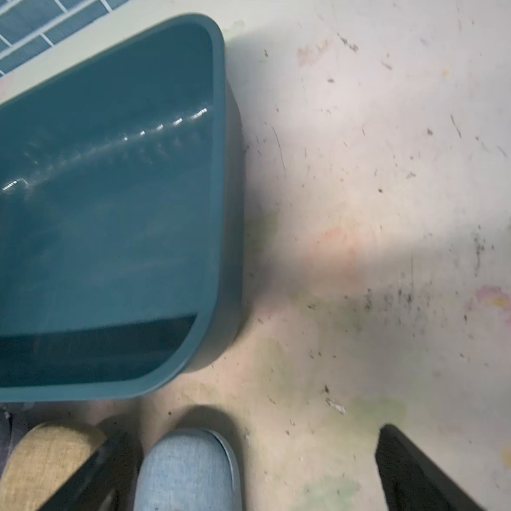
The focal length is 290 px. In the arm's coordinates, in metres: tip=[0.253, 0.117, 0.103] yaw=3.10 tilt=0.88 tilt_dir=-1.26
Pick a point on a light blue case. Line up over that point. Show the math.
Light blue case: at (182, 476)
Spot straight below the gripper: (308, 412)
Offset right in the image ≈ -0.066 m
Offset up in the image ≈ -0.031 m
Image right, in the arm's axes = (cos(yaw), sin(yaw)) = (cos(3.10), sin(3.10)) = (-0.999, 0.042)
Image up, in the arm's axes = (-sin(yaw), cos(yaw)) = (-0.042, -0.999)
Move = offset right · image right + offset up · image up = -0.066 · (-0.999, 0.042) + (-0.031) · (-0.042, -0.999) = (0.067, 0.028) m
Target = tip + move = (0.253, 0.117) + (0.067, 0.028) = (0.320, 0.145) m
Distance to move = √(0.067² + 0.028²) = 0.073 m
Lined up before the move (within 0.02 m)? 0.073 ≥ 0.02, so no
